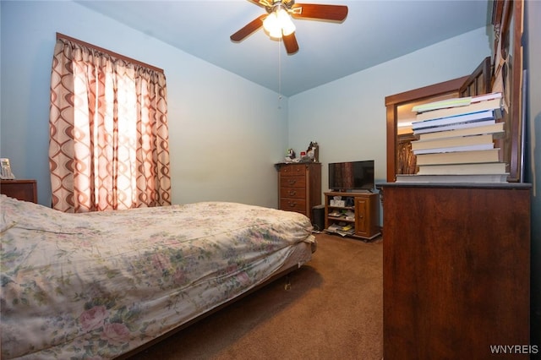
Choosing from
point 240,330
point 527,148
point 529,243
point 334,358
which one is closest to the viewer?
point 529,243

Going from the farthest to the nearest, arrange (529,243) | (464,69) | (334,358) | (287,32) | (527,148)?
(464,69) > (287,32) > (334,358) > (527,148) > (529,243)

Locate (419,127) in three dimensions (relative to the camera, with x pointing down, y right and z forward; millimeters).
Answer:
(-202, 570, 786)

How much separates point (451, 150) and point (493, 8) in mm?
2172

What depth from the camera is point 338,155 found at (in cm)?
355

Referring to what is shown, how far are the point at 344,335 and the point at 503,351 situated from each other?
2.40ft

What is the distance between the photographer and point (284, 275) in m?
1.81

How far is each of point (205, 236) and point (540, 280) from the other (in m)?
1.36

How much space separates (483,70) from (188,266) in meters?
2.61

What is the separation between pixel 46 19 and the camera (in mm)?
1850

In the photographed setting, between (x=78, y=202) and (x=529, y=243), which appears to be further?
(x=78, y=202)

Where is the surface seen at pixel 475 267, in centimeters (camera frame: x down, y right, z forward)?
(26, 61, 61)

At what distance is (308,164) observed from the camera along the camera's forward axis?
349 centimetres

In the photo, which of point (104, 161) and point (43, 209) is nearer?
point (43, 209)

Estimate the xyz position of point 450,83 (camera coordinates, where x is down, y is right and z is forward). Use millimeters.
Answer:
(-1199, 2235, 2547)

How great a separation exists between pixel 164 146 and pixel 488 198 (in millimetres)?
2743

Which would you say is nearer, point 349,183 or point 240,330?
point 240,330

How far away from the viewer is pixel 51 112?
1.83 metres

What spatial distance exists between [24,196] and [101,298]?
1.41m

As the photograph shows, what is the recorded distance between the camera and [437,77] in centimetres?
266

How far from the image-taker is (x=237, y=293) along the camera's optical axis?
121 cm

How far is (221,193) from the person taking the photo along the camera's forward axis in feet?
10.6

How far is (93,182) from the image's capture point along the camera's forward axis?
202 centimetres
